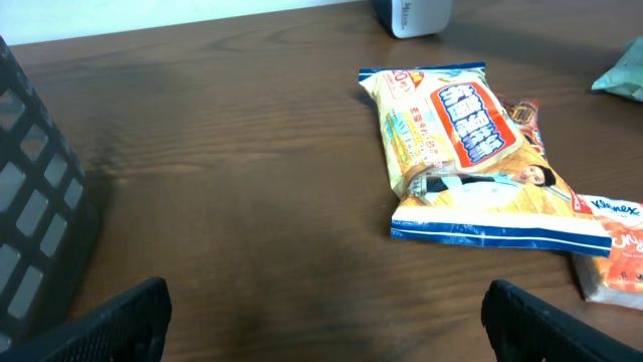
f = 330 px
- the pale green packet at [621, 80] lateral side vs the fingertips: right
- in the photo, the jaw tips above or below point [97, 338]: above
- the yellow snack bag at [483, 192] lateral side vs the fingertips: right
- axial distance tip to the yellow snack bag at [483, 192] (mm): 114
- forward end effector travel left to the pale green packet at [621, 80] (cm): 27.9
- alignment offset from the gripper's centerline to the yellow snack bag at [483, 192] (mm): right 103, then down 26
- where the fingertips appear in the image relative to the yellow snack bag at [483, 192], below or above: below
